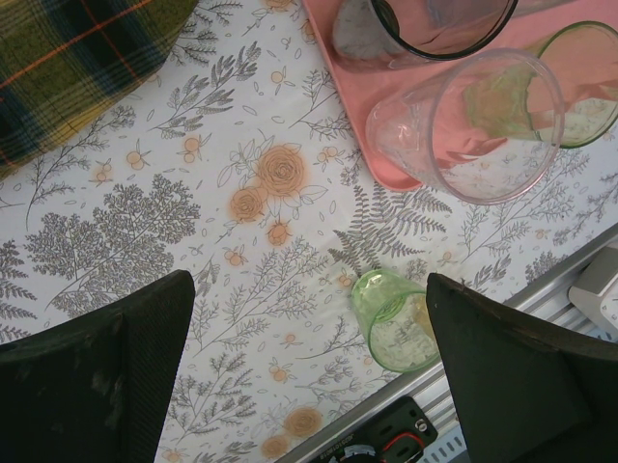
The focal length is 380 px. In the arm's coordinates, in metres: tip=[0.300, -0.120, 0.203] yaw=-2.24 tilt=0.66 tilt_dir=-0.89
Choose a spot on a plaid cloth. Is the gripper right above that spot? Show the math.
Plaid cloth: at (73, 55)
Where the gripper would land: (273, 204)
Gap right in the picture ≈ -0.134 m
Gap up in the picture ≈ 0.112 m
Picture right, in the arm's axes = (cos(yaw), sin(yaw)) = (cos(-2.24), sin(-2.24)) = (-0.620, -0.784)
Picture up, in the arm's axes = (-sin(yaw), cos(yaw)) = (0.784, -0.620)
Move = gap right * picture right + gap up * picture up = -0.134 * (-0.620, -0.784) + 0.112 * (0.784, -0.620) = (0.171, 0.036) m
Goal = tip + move = (0.300, -0.120) + (0.171, 0.036) = (0.471, -0.084) m
Length of the move = sqrt(0.171^2 + 0.036^2) = 0.175 m
Lined up (within 0.02 m)? 0.175 >= 0.02, so no
